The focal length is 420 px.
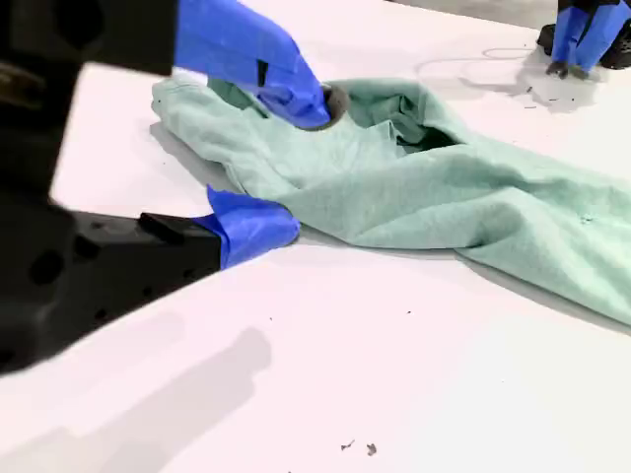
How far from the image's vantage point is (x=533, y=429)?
0.15m

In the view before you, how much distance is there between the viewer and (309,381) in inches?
6.23

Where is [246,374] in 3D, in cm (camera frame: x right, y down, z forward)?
(-3.4, 6.0, 15.9)

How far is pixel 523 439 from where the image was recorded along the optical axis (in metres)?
0.15

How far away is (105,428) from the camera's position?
14.2cm

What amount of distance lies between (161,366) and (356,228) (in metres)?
0.10

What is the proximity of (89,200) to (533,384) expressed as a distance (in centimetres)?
23.3

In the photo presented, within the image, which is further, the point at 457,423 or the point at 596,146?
the point at 596,146

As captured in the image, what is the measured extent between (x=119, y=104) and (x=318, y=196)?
213mm

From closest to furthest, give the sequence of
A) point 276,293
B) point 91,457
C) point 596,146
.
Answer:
point 91,457 < point 276,293 < point 596,146

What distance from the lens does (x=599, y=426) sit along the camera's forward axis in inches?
5.99

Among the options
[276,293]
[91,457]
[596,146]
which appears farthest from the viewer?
[596,146]

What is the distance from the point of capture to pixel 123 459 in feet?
0.44

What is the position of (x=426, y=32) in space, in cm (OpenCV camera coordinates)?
(11.1, -27.0, 53.8)

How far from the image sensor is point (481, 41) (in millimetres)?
513

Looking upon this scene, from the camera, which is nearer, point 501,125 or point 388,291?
point 388,291

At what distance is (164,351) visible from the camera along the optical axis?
16.5 cm

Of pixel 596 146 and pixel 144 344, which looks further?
pixel 596 146

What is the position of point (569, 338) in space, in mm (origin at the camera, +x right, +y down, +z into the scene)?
(97, 51, 181)

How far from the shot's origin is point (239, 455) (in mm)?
137

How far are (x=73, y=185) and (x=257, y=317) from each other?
0.15 metres

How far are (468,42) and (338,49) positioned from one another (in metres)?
0.16
